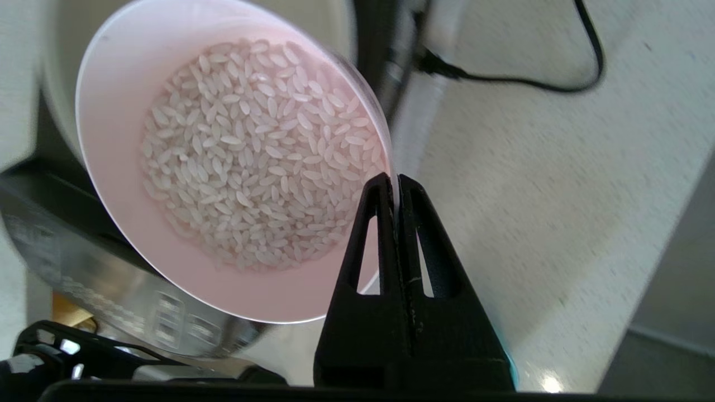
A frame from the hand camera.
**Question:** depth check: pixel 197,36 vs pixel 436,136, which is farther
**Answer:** Pixel 436,136

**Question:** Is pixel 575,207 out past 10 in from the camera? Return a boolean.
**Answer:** True

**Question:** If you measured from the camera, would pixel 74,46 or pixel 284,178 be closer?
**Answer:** Pixel 284,178

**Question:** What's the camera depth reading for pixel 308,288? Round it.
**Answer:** 7 in

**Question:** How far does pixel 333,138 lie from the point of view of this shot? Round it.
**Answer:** 6 in

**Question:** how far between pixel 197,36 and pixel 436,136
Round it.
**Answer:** 11 in

